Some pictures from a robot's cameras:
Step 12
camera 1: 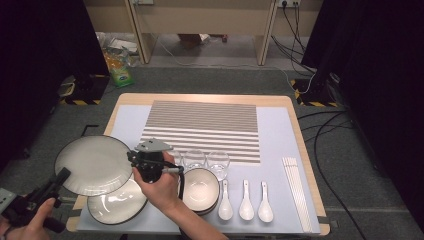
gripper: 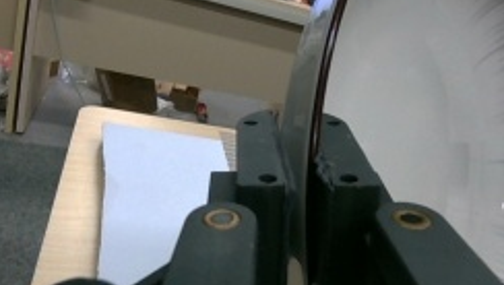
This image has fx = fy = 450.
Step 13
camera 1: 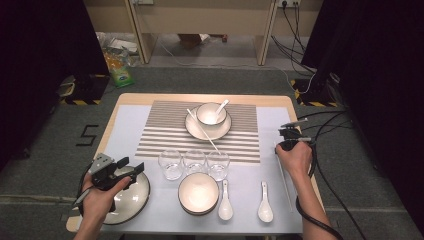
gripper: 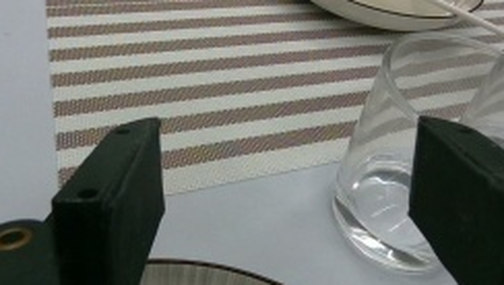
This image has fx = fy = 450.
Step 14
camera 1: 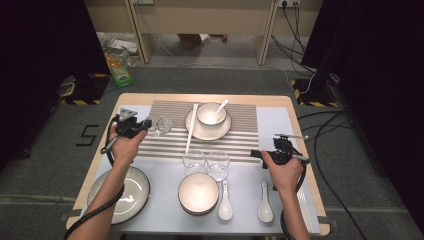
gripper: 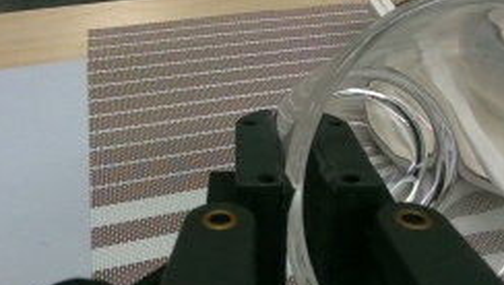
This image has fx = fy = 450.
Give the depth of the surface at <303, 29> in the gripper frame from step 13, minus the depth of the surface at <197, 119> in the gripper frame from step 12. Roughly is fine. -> -208 cm
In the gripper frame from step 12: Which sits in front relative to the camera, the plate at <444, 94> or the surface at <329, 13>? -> the surface at <329, 13>
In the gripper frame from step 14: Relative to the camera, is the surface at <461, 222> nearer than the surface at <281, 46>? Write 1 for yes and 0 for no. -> 1
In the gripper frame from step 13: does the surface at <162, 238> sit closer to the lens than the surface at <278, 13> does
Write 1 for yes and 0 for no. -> 1
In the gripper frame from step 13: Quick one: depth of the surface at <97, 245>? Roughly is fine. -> about 7 cm
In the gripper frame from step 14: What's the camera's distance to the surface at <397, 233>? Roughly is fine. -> about 7 cm
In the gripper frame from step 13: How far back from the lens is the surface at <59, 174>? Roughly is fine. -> about 21 cm
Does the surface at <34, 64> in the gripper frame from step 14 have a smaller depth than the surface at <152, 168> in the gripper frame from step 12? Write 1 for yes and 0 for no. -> 1
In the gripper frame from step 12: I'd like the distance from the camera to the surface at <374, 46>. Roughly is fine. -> about 17 cm
